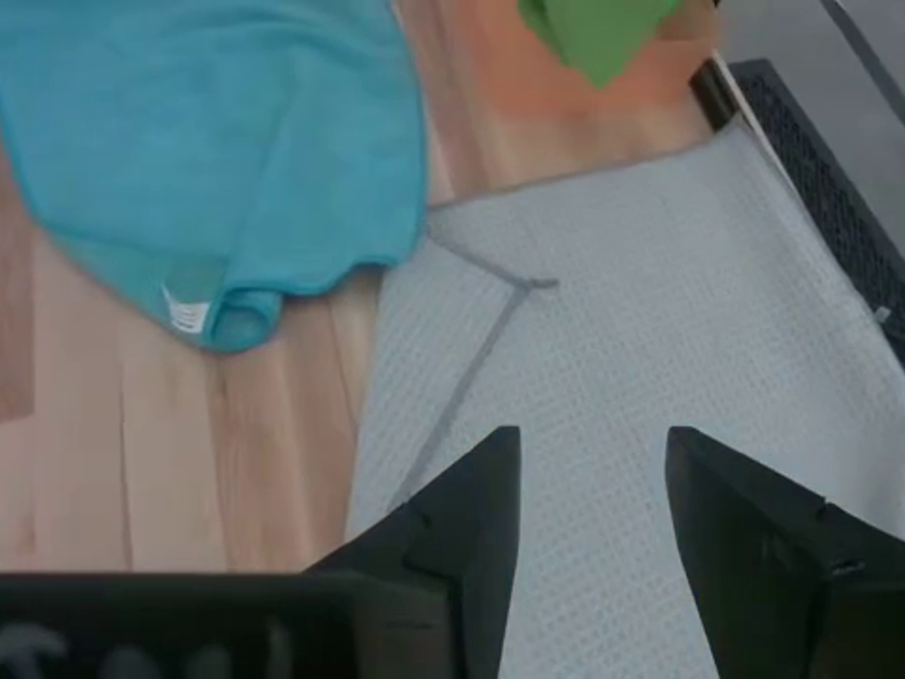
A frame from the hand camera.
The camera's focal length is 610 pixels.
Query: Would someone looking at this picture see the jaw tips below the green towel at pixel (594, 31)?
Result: Yes
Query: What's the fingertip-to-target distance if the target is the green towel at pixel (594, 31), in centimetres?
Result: About 40.1 cm
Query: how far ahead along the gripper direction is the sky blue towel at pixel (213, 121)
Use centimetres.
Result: About 35.7 cm
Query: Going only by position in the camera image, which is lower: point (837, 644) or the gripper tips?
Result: Point (837, 644)
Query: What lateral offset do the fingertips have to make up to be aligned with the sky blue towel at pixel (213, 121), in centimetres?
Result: 23.7 cm left
